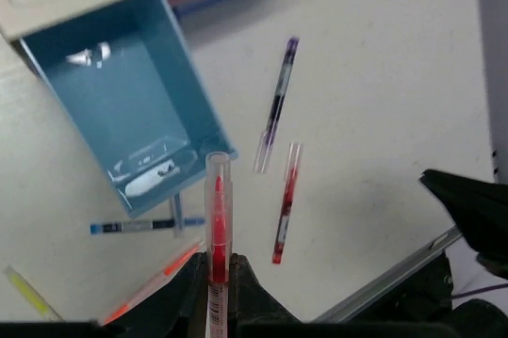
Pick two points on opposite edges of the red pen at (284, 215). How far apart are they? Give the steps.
True size ≈ 13.9 cm
Edge pixels: (278, 262), (296, 143)
Apparent size = √((296 − 278)² + (262 − 143)²) = 120 px
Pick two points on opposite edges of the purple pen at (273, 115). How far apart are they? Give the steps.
True size ≈ 14.2 cm
Edge pixels: (259, 172), (293, 37)
Apparent size = √((293 − 259)² + (172 − 37)²) = 139 px
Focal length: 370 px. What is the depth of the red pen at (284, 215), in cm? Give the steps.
Depth = focal length × true size / apparent size = 370 × 13.9 / 120 = 42.9 cm
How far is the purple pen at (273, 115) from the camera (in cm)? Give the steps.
Depth = focal length × true size / apparent size = 370 × 14.2 / 139 = 37.8 cm
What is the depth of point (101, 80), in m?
0.245
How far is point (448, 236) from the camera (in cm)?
55.7
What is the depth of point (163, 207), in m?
0.371
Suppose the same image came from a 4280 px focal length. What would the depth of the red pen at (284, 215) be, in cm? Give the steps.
Depth = focal length × true size / apparent size = 4280 × 13.9 / 120 = 495.8 cm
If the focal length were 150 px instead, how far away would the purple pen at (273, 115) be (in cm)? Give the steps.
Depth = focal length × true size / apparent size = 150 × 14.2 / 139 = 15.3 cm
